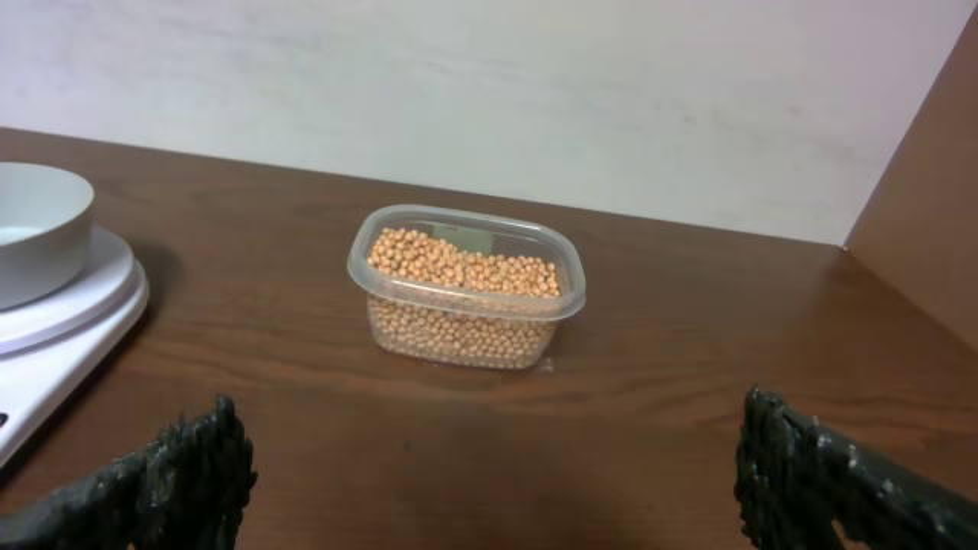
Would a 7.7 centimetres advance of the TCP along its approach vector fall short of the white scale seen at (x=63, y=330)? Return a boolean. true
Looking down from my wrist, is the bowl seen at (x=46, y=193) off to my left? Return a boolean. true
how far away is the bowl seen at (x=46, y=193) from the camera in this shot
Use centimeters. ~31.7 centimetres
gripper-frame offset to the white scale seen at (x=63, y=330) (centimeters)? left: 23.7 centimetres, then down: 7.3 centimetres, then forward: 16.3 centimetres
